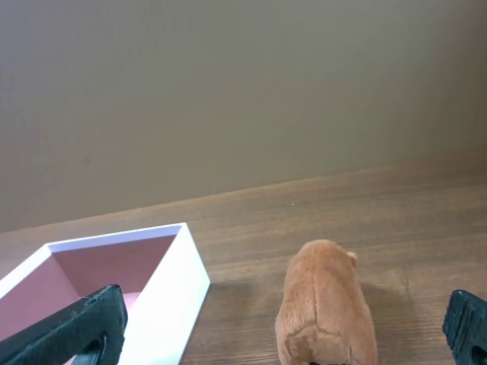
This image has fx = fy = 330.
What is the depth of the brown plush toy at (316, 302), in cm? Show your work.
Physical size ~ 6.7 cm
Endpoints: (282, 302), (365, 302)
Apparent size = 365 - 282 = 83 px
Depth = focal length * physical size / apparent size = 330 * 6.7 / 83 = 26.6 cm
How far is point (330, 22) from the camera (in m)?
0.51
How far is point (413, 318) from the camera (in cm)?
30.3
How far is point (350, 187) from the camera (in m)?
0.57
